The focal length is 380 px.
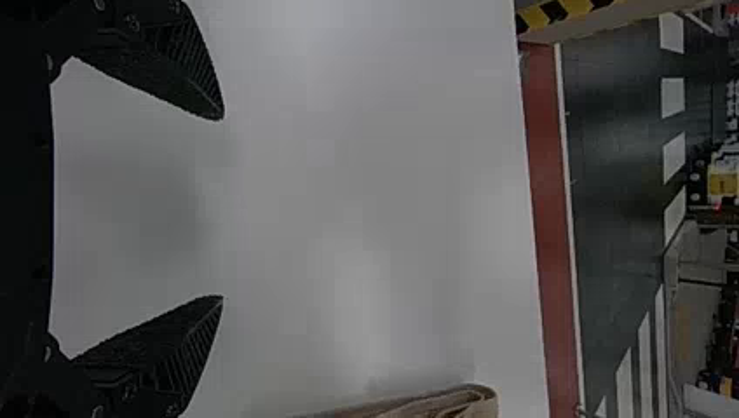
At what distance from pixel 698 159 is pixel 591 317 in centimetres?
631.4

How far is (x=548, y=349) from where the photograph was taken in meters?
2.614

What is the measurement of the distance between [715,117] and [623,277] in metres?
7.563

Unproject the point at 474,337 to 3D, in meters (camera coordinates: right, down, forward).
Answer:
(0.117, 0.144, 0.418)

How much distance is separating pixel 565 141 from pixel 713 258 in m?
6.809

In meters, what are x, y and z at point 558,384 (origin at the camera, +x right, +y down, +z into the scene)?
(1.389, 1.301, 2.751)

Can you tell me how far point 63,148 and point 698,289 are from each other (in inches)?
365.21

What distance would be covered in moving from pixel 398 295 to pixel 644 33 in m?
5.676

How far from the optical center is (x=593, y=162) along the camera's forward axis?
3247 millimetres

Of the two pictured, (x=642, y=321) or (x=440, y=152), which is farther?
(x=642, y=321)

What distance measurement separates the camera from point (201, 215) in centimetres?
21.7

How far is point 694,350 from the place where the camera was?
6.736 metres

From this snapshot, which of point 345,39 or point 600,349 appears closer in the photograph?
point 345,39

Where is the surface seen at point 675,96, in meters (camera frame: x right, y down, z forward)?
(4.888, -1.773, 5.974)

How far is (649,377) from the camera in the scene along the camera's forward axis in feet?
15.641

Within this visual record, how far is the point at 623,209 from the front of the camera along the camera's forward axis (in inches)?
154.86

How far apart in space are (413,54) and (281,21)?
0.136 metres

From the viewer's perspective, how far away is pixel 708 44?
7997 mm

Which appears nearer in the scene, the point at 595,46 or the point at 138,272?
the point at 138,272

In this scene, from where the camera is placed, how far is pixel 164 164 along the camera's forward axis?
0.203 meters

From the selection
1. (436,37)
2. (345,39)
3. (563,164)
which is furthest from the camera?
(563,164)

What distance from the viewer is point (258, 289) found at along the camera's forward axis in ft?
0.792

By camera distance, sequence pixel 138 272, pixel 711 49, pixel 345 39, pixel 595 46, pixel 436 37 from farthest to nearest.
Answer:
pixel 711 49
pixel 595 46
pixel 436 37
pixel 345 39
pixel 138 272
